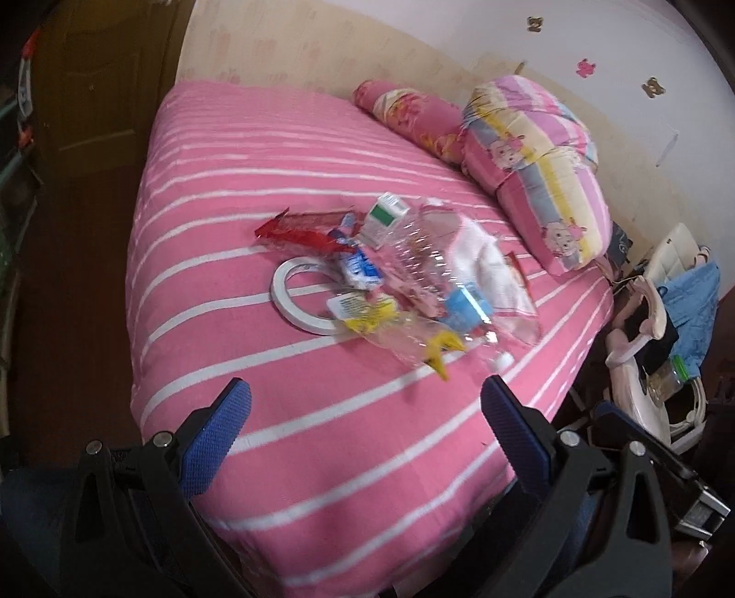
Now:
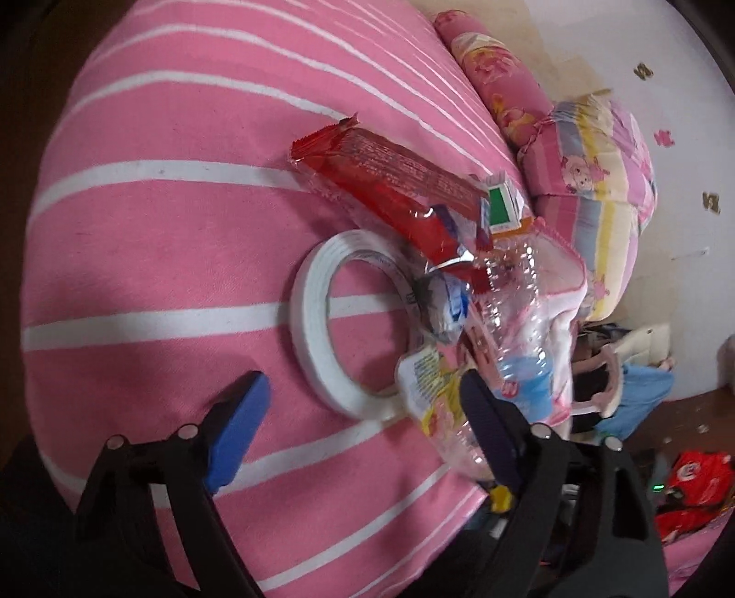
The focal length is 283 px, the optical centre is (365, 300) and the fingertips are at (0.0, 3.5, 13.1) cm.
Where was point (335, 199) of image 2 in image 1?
[283, 249]
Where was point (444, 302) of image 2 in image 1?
[345, 269]
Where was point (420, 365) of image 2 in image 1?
[346, 301]
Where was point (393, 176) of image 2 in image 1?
[299, 228]
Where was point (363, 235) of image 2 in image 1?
[303, 258]
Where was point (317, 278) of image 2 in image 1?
[279, 280]
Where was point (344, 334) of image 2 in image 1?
[303, 301]
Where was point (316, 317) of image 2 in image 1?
[283, 295]
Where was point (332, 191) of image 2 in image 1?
[280, 244]
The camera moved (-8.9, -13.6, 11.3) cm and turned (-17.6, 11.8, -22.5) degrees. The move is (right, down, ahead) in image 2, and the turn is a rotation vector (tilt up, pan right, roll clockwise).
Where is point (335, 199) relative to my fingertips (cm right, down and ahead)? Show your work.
Same point in image 1: (283, 249)
Lens distortion: small
Without the rotation = (283, 249) rotated by (17.6, -11.8, 22.5) degrees = (252, 95)
Parallax in y = 95 - 199 = -104 px
Pixels from centre = 95 - 300 = -205 px
Depth = (focal length × move down - pixels from centre × move ahead) / parallax = (283 × (-13.6) - (-205) × 11.3) / (-104) = (-3848.8 - (-2316.5)) / (-104) = -1532.3 / (-104) = 14.7 cm
Right of the camera ≈ -1.6 cm
Down from the camera ≈ -5.5 cm
Offset = (right, down, depth) - fingertips = (-1.6, -5.5, 14.7) - (0.0, 3.5, 13.1) = (-1.6, -9.0, 1.6) cm
Would closing now pinch that exact spot? no
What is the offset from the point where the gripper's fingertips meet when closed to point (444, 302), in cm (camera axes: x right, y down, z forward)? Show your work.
Same point in image 1: (345, 269)
Lens distortion: small
Without the rotation = (345, 269) rotated by (17.6, -11.8, 22.5) degrees = (315, 156)
Parallax in y = 156 - 302 = -146 px
Pixels from centre = 156 - 300 = -144 px
Depth = (focal length × move down - pixels from centre × move ahead) / parallax = (283 × (-13.6) - (-144) × 11.3) / (-146) = (-3848.8 - (-1627.2)) / (-146) = -2221.6 / (-146) = 15.2 cm
Right of the camera ≈ 4.4 cm
Down from the camera ≈ 0.2 cm
Offset = (right, down, depth) - fingertips = (4.4, 0.2, 15.2) - (0.0, 3.5, 13.1) = (4.4, -3.3, 2.1) cm
Would closing now pinch that exact spot? no
